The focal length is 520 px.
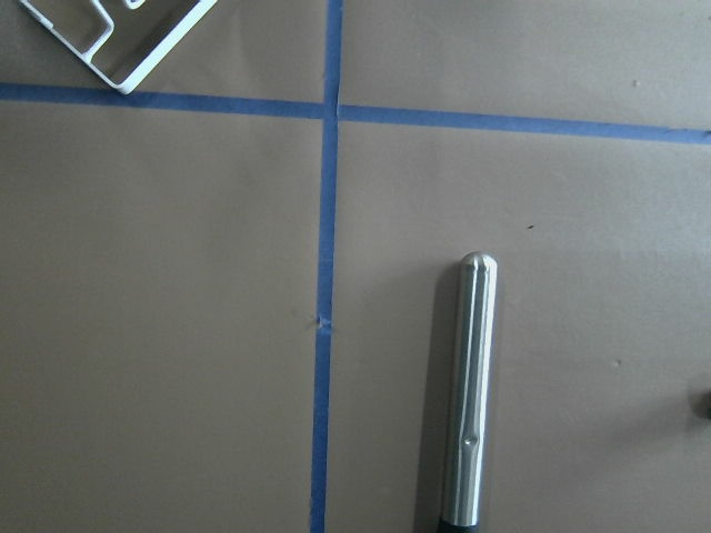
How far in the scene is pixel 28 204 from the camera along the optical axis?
30.4cm

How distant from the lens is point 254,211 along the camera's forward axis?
32.1cm

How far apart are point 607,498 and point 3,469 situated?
397 millimetres

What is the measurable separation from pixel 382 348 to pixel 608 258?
0.547 ft

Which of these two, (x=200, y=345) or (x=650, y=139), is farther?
(x=650, y=139)

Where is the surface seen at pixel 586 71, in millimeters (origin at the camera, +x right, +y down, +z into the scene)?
(153, -132, 343)

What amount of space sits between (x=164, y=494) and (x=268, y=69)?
273 millimetres

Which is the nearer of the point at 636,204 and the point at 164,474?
the point at 164,474

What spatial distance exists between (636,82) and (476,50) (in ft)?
0.37

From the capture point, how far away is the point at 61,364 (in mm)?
312

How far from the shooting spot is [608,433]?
1.187ft

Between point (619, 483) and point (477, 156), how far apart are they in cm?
25.2

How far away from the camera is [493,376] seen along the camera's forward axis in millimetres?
349

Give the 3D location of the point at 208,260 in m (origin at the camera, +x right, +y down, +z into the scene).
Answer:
(-0.091, -0.006, 0.319)

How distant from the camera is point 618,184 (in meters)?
0.35

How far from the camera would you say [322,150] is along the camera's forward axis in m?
0.32

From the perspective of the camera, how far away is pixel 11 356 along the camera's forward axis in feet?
1.01

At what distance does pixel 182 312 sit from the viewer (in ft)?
1.05

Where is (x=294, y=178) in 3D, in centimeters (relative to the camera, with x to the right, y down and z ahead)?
(-3.8, -5.7, 32.3)

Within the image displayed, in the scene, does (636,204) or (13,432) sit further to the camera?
(636,204)

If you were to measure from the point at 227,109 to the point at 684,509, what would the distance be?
16.64 inches
